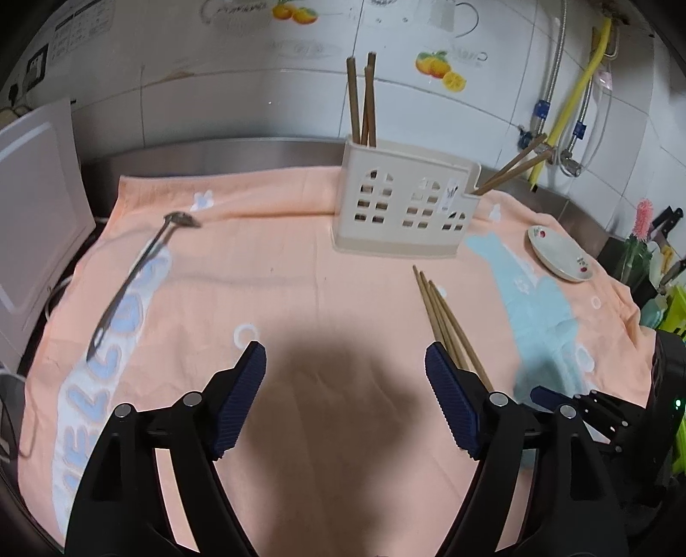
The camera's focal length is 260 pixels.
| Euclidean distance the surface at [341, 411] to the surface at [289, 242] (centimetres) | 23 |
| spatial distance the surface at [384, 497] to the surface at [383, 77] (centimetres) | 50 |
| depth to the surface at [485, 343] (centimetres) | 27 |
